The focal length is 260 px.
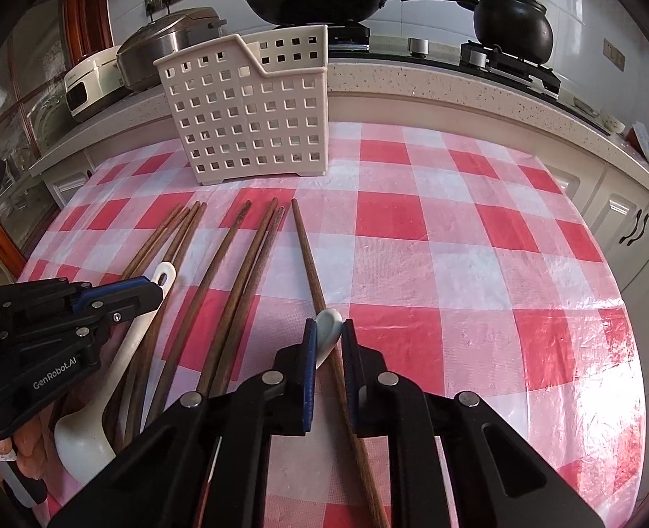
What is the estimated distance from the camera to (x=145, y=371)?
0.419 feet

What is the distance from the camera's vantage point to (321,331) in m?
0.12

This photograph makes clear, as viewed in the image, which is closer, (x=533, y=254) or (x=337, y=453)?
(x=337, y=453)

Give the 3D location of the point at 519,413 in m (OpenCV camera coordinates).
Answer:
(0.112, 0.087, 0.101)

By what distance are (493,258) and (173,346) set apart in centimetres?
23.4

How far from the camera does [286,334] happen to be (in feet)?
0.48

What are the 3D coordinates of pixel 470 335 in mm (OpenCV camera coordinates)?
(88, 43, 137)

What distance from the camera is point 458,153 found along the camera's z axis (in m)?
0.28

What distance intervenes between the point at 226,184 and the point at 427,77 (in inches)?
10.68

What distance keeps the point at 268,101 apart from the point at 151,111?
0.29 meters

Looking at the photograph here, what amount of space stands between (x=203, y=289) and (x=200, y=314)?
1.8 cm

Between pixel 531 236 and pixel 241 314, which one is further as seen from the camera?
pixel 531 236

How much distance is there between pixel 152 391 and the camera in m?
0.12

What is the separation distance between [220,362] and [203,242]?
0.11m

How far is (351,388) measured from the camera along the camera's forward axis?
79 mm

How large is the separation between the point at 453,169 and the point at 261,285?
0.779 ft

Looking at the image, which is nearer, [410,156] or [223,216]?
[223,216]

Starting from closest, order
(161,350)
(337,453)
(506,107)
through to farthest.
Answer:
(337,453) < (161,350) < (506,107)

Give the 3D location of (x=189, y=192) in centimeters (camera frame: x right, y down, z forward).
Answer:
(-14.6, -7.7, 25.0)

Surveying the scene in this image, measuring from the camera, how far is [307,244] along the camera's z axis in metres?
0.19

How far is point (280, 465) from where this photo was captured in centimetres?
9.9

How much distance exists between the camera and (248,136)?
211 millimetres

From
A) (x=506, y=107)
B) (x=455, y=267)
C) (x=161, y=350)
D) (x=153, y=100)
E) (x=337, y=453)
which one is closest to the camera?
(x=337, y=453)
